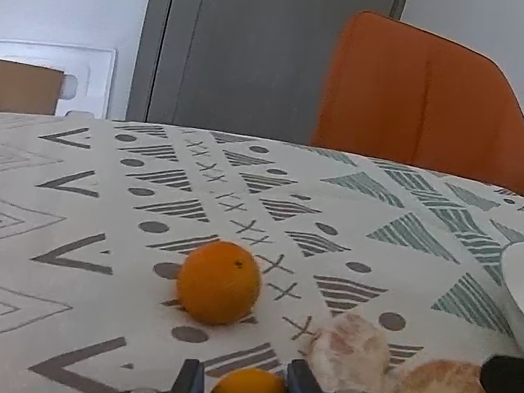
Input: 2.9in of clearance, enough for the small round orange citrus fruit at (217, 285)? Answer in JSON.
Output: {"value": true}
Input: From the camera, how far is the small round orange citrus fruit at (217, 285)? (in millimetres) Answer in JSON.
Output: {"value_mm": 231}
